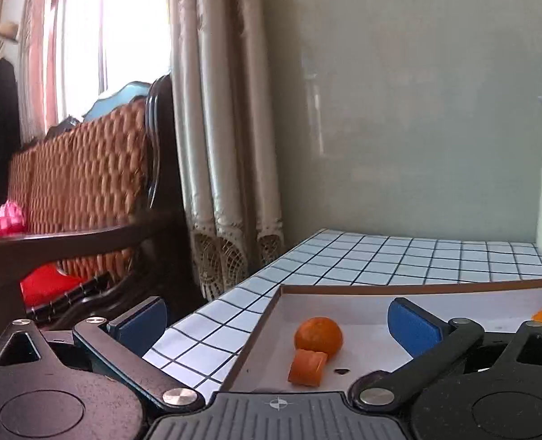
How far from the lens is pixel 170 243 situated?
2.412 ft

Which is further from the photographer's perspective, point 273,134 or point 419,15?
point 273,134

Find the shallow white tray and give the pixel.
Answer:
[414, 298]

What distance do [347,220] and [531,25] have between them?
55.3 centimetres

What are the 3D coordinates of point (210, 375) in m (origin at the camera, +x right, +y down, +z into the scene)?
(-0.055, 0.139, 0.276)

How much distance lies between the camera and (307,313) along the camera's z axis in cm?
33.7

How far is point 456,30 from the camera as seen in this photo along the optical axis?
474mm

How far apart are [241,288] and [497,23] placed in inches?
24.95

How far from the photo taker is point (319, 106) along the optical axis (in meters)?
0.659

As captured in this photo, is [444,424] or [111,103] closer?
[444,424]

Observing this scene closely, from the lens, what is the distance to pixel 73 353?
0.264 ft

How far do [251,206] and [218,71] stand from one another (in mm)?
284

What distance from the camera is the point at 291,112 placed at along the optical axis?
694 mm

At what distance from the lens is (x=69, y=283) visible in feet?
2.671

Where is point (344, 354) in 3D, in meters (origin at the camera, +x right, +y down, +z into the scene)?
(0.066, 0.123, 0.285)

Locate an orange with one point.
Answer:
(318, 337)

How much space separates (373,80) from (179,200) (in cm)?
49.2

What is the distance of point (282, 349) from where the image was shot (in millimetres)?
297

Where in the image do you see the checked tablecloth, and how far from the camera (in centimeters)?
[369,260], 51.1 centimeters

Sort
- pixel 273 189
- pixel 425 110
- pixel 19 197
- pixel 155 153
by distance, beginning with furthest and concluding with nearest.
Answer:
pixel 19 197 → pixel 155 153 → pixel 273 189 → pixel 425 110
